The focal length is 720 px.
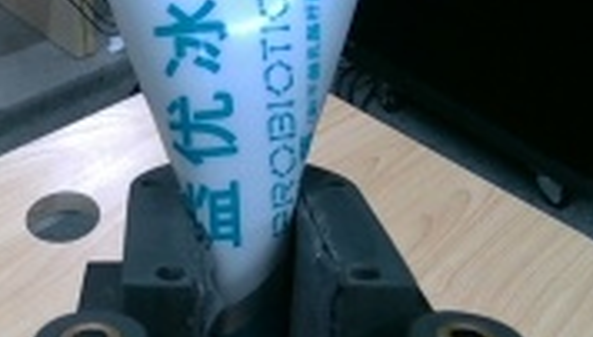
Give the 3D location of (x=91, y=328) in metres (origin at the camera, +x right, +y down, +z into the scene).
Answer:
(-0.020, 0.016, 0.069)

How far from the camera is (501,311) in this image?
44.8cm

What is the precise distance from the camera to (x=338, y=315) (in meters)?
0.079

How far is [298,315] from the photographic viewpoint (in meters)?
0.093

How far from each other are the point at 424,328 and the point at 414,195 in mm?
454

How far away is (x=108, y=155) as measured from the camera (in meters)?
0.523

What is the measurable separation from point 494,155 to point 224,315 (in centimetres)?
158.3

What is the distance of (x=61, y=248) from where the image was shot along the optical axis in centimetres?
44.2

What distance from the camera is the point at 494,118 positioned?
1.487 meters

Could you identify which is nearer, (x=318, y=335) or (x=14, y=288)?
(x=318, y=335)

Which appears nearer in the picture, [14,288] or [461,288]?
[14,288]

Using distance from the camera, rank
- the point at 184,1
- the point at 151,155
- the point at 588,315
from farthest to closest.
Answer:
the point at 151,155 → the point at 588,315 → the point at 184,1

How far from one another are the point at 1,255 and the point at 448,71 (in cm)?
119.7

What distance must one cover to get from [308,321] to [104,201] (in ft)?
1.371

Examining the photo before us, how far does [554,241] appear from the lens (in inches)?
19.82

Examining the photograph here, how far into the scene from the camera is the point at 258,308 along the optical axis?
0.094 m

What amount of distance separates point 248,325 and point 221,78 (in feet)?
0.108

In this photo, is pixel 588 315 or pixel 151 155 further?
pixel 151 155

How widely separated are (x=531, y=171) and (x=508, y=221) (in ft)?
3.465

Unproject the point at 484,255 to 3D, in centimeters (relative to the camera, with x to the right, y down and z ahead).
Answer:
(11.6, 5.5, 48.6)

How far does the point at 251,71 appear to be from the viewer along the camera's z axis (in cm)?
8.1

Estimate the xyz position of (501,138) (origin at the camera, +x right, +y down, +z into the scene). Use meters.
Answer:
(0.385, -0.057, 1.494)

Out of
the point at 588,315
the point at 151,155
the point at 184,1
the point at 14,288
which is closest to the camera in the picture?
the point at 184,1
